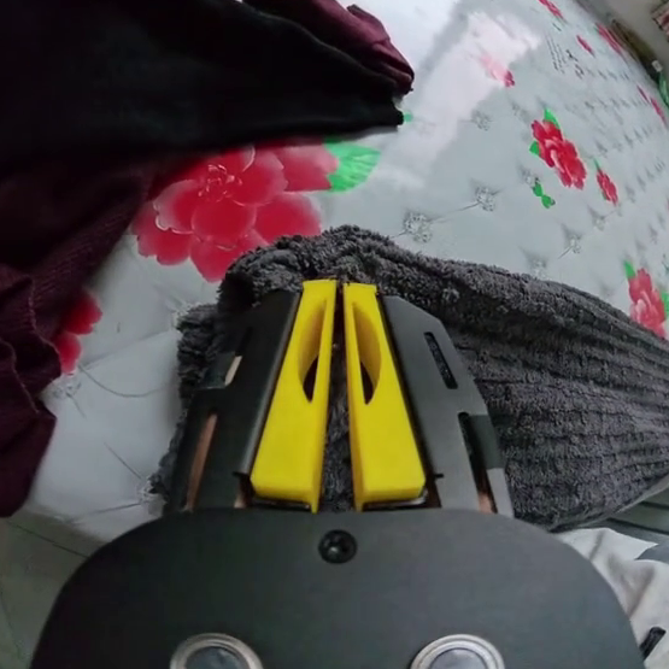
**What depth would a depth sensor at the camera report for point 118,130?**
roughly 21.8 centimetres

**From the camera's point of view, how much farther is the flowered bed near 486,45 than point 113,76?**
roughly 28.6 centimetres

